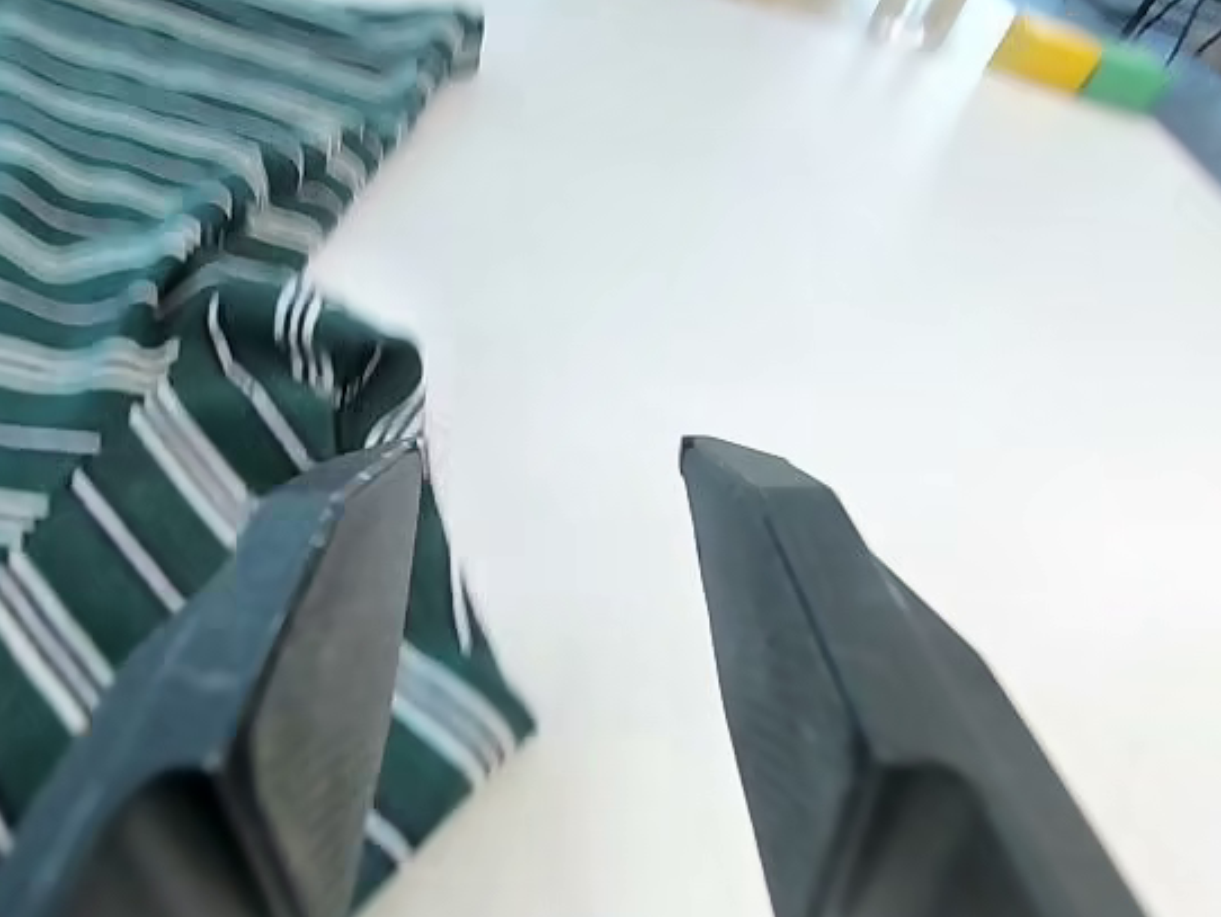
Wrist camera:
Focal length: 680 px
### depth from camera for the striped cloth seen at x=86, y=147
218 millimetres

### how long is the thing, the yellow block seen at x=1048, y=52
66 millimetres

